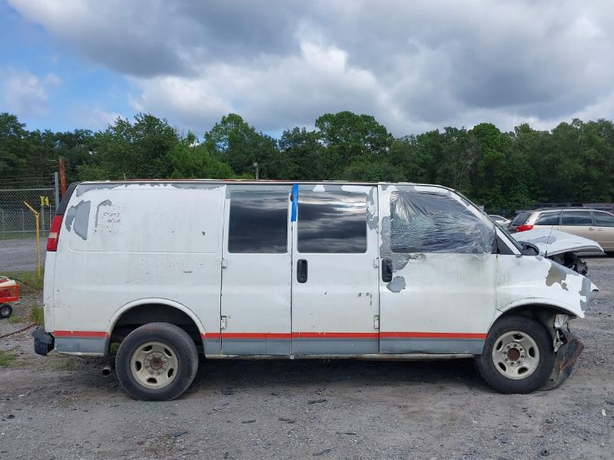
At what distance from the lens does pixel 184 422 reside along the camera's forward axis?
14.8 ft

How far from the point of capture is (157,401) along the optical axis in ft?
16.4

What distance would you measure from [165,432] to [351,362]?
2.47m

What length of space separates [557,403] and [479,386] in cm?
74

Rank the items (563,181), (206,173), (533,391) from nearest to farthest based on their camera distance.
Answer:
(533,391)
(206,173)
(563,181)

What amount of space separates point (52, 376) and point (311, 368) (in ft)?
9.59

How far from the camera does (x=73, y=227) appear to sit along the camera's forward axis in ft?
16.7

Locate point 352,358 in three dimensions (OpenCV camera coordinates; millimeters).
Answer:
(448, 1255, 5006)

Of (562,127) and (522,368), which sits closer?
(522,368)

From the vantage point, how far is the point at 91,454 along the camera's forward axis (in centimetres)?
398

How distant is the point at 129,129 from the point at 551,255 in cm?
4393

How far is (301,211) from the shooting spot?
5.07 m

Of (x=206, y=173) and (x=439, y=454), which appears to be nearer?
(x=439, y=454)

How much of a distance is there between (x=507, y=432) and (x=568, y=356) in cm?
138

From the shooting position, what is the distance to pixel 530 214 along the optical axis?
55.3ft

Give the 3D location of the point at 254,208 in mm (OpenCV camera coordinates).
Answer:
(-513, -209, 5074)

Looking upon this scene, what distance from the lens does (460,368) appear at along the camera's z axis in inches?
230

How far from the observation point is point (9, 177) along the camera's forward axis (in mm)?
51814

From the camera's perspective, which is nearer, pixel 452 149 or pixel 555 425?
pixel 555 425

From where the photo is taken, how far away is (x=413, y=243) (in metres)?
5.03

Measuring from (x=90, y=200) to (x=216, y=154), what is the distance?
6895 centimetres

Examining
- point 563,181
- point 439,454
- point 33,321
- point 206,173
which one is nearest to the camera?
point 439,454

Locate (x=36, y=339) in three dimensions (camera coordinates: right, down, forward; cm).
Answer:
(-270, 109, 517)
